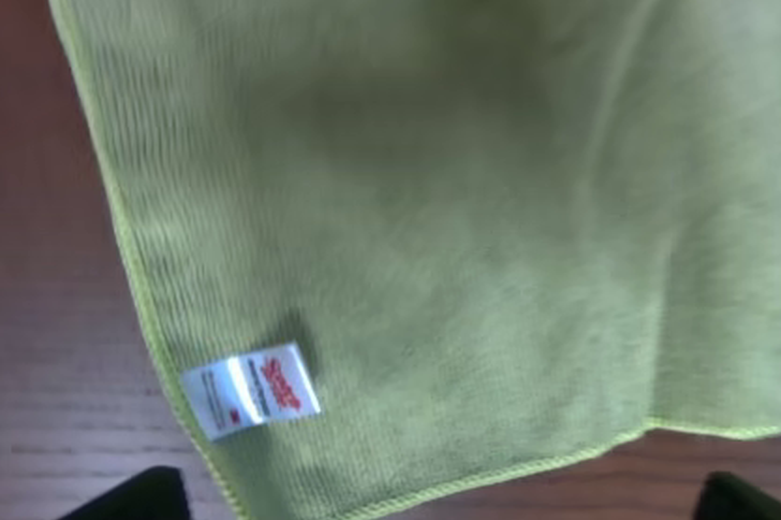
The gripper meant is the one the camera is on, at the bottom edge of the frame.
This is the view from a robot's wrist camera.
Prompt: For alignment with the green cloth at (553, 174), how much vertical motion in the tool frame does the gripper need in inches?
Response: 0.8 in up

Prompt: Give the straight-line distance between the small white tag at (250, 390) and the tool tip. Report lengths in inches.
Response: 3.8 in

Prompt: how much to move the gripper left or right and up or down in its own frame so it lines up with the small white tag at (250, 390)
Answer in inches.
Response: 2.1 in to the left / 1.3 in down

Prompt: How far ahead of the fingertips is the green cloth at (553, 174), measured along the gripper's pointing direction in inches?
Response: 4.5 in

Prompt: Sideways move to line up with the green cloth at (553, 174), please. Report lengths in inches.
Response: 1.5 in to the right

